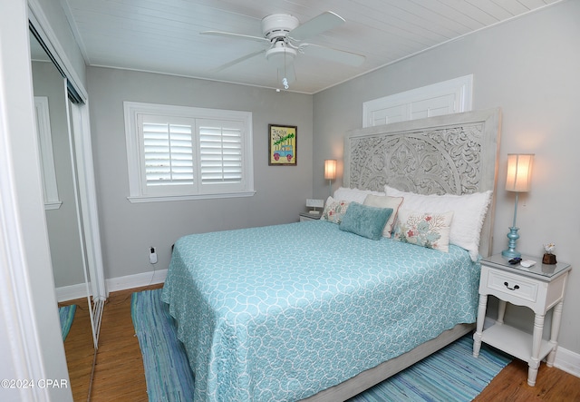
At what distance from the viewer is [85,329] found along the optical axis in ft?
6.47

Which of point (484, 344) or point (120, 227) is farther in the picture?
point (120, 227)

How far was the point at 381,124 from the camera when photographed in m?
3.35

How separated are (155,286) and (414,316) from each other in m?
2.99

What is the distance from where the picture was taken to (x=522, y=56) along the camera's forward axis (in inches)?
86.6

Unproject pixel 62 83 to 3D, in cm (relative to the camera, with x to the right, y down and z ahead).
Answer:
(-152, -78, 191)

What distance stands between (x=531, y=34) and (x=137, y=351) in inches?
154

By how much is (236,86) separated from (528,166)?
332 cm

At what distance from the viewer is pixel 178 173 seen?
3617 mm

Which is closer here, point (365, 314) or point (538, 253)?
point (365, 314)

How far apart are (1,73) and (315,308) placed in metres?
1.50

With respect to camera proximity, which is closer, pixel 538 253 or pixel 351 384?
pixel 351 384

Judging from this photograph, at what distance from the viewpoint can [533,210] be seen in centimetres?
222

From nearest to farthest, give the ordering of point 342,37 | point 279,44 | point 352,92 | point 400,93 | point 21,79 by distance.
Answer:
1. point 21,79
2. point 279,44
3. point 342,37
4. point 400,93
5. point 352,92

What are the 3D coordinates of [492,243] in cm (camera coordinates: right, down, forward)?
(176, 37, 248)

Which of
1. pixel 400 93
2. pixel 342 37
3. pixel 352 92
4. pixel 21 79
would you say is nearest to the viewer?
pixel 21 79

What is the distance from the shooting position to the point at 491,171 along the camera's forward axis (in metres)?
2.36

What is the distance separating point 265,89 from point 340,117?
115 cm

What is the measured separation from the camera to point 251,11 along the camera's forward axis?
6.70 feet

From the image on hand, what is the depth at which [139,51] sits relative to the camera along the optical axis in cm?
275

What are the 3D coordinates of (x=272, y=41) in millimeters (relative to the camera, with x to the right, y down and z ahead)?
(-134, -1212, 2170)

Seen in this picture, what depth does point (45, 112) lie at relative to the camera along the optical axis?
1.53 meters

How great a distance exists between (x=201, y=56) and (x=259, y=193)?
6.37 ft
